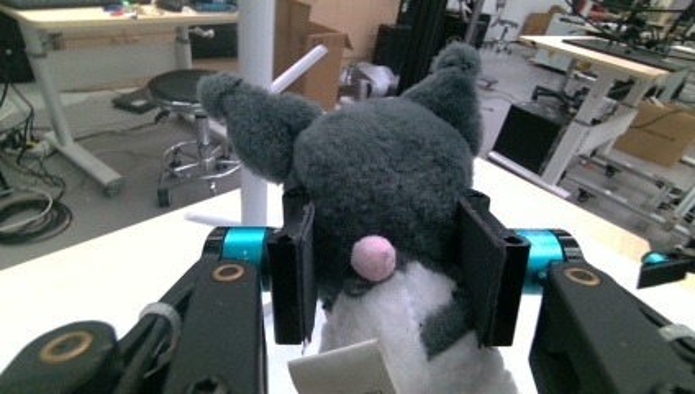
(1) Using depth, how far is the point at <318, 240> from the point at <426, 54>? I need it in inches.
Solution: 58.7 in
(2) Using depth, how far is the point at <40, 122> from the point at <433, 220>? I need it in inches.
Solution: 84.2 in
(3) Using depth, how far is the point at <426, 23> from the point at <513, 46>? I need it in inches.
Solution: 152.6 in
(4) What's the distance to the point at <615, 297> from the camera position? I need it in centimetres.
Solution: 6.2 cm
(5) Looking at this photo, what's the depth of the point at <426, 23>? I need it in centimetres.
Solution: 139.6 cm
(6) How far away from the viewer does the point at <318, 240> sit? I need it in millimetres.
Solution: 86 mm
